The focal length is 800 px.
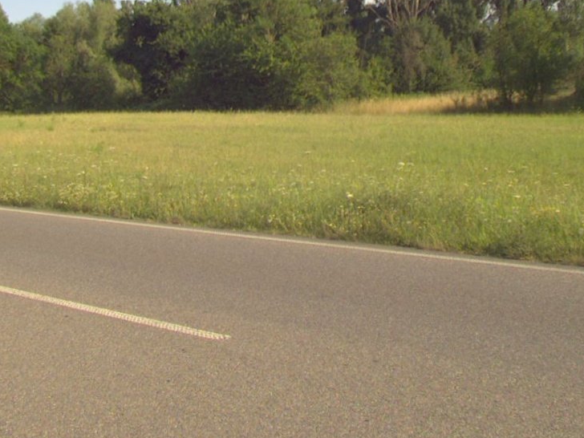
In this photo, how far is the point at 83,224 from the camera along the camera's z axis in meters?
11.4

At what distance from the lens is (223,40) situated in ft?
211

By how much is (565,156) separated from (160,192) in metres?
9.11

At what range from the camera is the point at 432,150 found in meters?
19.5

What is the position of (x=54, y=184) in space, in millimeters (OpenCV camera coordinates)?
(-4381, -603, 14444)

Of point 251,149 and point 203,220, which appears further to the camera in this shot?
point 251,149

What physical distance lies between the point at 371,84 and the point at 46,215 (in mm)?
54362

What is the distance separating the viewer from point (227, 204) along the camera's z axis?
37.1ft

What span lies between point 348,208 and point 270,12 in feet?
170

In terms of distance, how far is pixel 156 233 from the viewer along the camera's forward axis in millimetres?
10475

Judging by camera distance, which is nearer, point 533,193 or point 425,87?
point 533,193

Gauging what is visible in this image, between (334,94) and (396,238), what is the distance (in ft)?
159

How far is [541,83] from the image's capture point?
4406 cm

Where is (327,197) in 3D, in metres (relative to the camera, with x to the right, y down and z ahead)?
(0.52, -0.32, 12.11)

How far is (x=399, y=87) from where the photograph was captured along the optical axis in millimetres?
79215

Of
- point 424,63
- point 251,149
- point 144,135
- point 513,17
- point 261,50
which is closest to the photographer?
point 251,149

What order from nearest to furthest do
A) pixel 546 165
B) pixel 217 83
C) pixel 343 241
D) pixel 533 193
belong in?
1. pixel 343 241
2. pixel 533 193
3. pixel 546 165
4. pixel 217 83

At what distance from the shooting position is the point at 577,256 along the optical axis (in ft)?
26.9

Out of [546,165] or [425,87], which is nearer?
[546,165]

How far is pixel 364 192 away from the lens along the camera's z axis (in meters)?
11.5

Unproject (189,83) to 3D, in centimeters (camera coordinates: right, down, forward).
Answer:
(-898, -1145, 6868)

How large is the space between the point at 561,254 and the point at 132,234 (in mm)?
5131

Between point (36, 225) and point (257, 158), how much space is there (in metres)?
8.33
